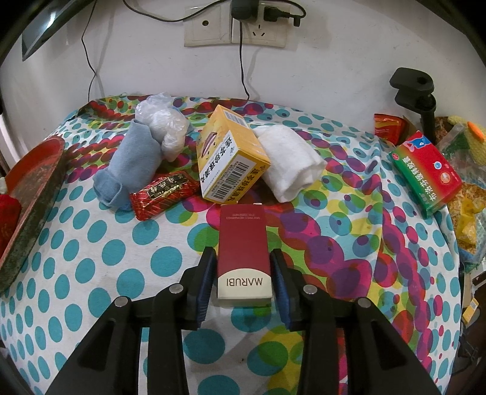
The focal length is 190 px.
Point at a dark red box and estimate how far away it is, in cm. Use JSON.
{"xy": [244, 252], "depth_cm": 10.2}
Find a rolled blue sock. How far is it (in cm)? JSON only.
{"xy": [131, 164], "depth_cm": 14.0}
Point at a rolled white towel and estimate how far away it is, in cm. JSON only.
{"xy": [289, 160], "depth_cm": 13.8}
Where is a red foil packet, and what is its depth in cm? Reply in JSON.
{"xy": [164, 193], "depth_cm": 14.4}
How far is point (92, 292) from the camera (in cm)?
10.0
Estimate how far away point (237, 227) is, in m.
0.112
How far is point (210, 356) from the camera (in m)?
0.084
